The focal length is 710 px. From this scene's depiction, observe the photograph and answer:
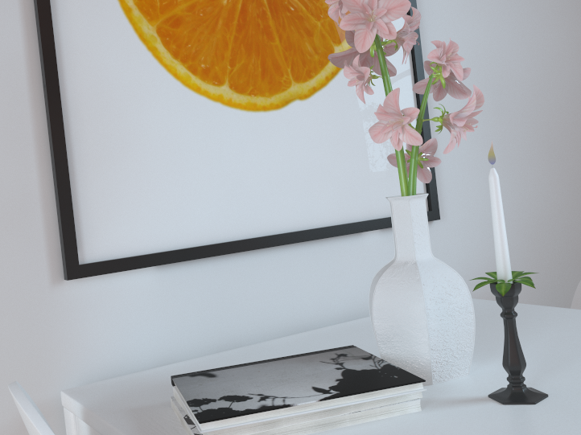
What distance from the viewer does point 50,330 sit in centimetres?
108

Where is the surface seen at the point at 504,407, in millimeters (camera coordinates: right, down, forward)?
(237, 210, 823)

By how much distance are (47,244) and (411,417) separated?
60 centimetres

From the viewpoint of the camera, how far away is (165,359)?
3.91 ft

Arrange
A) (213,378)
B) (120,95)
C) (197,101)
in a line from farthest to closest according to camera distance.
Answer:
(197,101), (120,95), (213,378)

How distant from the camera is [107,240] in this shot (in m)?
1.13

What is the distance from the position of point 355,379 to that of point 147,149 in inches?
21.4

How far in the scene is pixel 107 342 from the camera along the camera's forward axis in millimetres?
1135

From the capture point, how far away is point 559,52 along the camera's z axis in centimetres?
179

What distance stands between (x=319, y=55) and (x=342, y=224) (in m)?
0.33

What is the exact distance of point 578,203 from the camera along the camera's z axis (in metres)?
1.81

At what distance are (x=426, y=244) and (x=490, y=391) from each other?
197 mm

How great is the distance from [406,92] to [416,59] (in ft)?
0.24

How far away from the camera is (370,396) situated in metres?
0.80

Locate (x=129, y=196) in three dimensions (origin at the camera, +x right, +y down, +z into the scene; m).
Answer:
(-0.26, -0.03, 1.15)

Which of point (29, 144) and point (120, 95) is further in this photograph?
point (120, 95)

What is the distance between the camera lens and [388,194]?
1.46 metres

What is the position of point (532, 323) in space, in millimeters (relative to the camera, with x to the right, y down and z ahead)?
(395, 173, 1214)

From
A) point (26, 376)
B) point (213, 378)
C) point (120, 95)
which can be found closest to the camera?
point (213, 378)

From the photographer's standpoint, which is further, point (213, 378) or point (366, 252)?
point (366, 252)

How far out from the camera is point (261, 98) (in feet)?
4.24

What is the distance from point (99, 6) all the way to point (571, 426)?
89 cm

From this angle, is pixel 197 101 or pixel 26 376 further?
pixel 197 101
